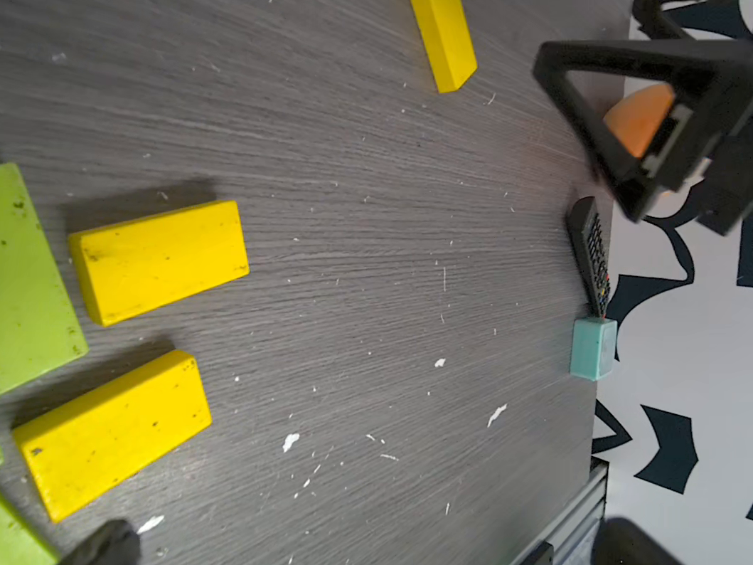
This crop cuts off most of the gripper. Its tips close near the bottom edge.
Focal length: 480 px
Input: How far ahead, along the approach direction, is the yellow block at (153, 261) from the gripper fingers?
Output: about 94 millimeters
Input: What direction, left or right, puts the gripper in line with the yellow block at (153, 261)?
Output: left
